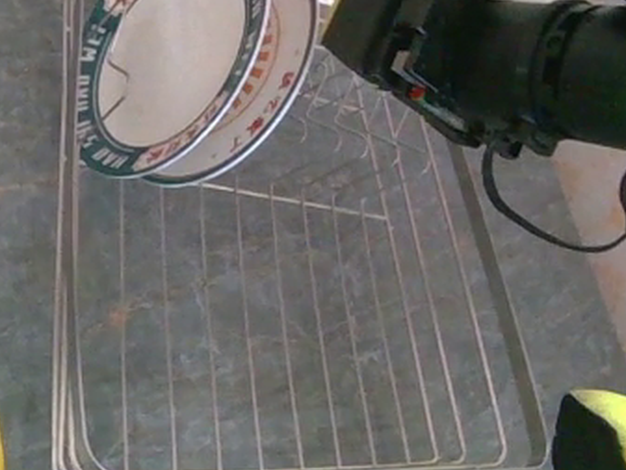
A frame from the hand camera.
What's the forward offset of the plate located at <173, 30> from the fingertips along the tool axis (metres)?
Around 0.393 m.
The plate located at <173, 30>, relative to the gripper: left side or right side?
Left.
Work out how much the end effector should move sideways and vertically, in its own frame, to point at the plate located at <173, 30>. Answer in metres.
Left: 0.067 m, then down: 0.058 m.
